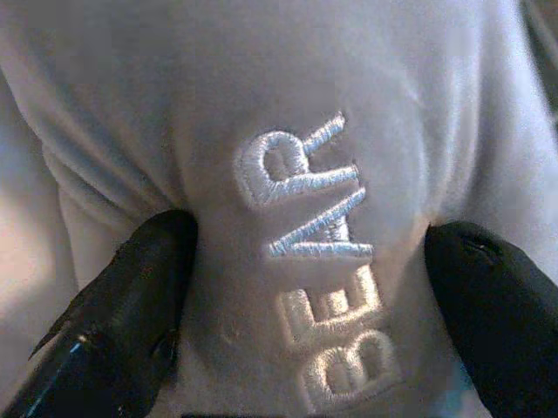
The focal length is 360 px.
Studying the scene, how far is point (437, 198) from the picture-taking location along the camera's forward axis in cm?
9.0

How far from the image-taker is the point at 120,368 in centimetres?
6.0

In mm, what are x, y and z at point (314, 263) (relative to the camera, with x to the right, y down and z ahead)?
(7, 12, 78)

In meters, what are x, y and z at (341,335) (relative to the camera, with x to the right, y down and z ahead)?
(0.013, 0.028, 0.079)

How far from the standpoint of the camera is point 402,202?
84 mm

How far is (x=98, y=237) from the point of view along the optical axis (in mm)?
94

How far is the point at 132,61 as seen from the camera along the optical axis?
0.074m

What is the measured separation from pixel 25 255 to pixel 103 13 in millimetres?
69

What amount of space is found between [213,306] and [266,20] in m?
0.064

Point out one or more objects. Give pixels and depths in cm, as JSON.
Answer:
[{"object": "fabric", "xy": [305, 131], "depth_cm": 7.6}]

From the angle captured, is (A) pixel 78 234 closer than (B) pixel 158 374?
No

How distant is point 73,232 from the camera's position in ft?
0.307

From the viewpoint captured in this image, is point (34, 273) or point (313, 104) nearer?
point (313, 104)

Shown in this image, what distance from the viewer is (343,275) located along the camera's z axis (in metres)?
0.079

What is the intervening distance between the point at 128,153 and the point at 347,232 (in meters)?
0.055

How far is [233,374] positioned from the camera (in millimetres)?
83

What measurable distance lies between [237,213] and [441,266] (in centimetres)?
4.9
